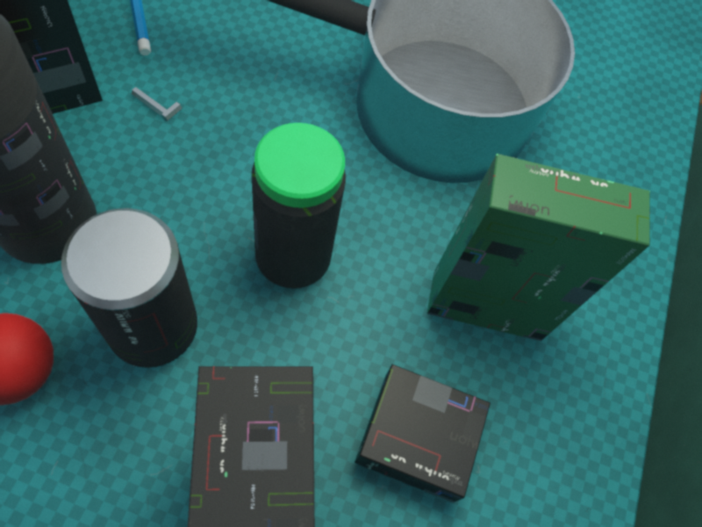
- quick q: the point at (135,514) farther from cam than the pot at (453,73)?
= no
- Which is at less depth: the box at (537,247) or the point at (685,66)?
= box at (537,247)
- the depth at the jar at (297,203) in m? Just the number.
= 0.397
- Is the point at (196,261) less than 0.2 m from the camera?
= no
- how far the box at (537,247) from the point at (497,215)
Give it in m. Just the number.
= 0.040
